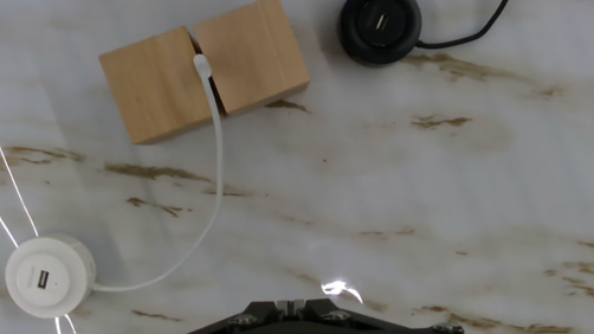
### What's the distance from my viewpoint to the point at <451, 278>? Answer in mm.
419 mm.

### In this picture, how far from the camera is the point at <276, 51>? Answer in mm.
351 mm.

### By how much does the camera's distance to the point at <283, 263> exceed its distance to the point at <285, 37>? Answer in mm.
63 mm.

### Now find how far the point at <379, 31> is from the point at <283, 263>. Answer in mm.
188 mm.

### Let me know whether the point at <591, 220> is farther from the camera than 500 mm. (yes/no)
No.

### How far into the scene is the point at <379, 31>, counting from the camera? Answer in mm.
388 mm.

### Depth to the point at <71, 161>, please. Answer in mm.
403 mm.

